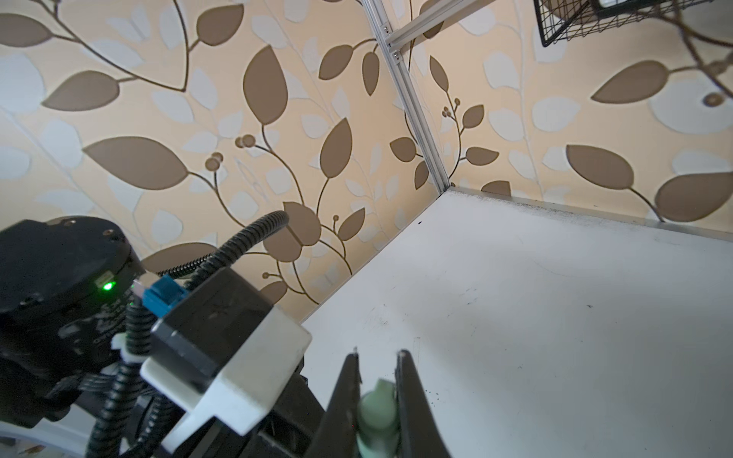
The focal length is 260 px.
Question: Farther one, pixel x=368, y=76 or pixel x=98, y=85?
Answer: pixel x=368, y=76

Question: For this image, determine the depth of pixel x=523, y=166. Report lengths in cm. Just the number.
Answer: 58.6

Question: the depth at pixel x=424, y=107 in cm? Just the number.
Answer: 74.6

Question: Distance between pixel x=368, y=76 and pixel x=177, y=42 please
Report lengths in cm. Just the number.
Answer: 43.0

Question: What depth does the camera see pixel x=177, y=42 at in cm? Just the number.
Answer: 51.2

